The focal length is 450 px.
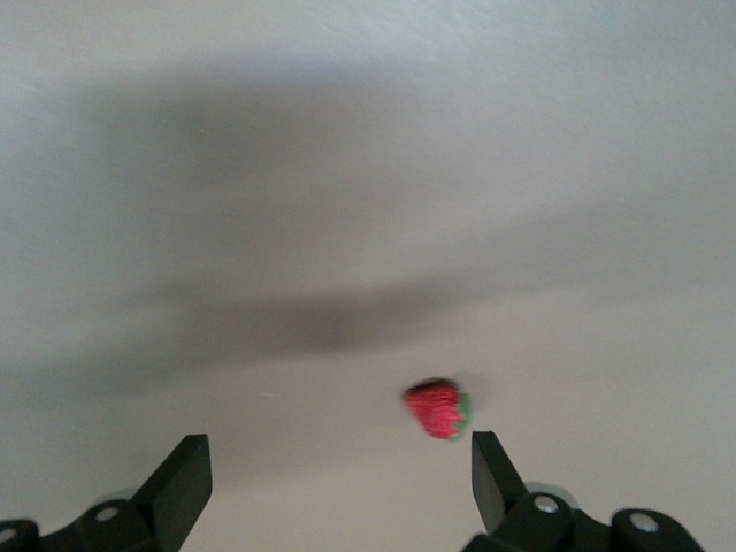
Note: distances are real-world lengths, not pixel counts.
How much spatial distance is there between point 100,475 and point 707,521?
0.428 metres

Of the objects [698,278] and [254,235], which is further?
[698,278]

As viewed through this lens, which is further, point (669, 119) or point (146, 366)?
point (146, 366)

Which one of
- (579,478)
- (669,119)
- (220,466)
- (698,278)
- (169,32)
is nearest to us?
(169,32)

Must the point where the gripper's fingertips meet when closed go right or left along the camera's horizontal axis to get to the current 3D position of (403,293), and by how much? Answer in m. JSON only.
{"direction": "right", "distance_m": 0.027}

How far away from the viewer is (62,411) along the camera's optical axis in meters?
0.255

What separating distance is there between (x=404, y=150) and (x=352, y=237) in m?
0.048

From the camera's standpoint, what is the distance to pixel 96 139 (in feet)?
0.624

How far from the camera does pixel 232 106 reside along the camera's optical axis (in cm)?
18.7

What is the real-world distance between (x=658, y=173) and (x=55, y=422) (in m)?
0.352

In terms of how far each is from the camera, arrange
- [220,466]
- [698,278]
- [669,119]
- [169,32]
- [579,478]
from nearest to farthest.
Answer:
[169,32], [669,119], [698,278], [220,466], [579,478]

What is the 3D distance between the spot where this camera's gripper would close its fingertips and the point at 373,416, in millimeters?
108

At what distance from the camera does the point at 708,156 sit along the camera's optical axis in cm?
20.6

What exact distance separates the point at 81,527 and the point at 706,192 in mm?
273

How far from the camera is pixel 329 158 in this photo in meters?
0.199

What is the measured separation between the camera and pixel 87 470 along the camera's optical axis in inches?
10.94

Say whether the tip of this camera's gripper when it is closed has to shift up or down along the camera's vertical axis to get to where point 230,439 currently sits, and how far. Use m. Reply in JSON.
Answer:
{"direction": "down", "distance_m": 0.039}

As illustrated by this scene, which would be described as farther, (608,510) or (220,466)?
(608,510)

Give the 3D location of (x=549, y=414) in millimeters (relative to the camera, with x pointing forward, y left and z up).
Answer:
(274, -110, -85)

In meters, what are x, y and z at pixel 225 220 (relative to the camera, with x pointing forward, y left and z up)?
(0.209, 0.068, 0.027)

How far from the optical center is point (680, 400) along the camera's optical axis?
0.274 metres

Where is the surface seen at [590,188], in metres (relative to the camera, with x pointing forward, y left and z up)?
(0.210, -0.104, 0.043)

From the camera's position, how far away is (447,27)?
17.7 centimetres

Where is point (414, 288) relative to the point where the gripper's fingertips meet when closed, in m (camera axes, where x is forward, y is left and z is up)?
(0.067, -0.033, 0.054)

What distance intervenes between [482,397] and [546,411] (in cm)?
4.4

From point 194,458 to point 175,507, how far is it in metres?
0.016

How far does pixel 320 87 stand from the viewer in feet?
0.608
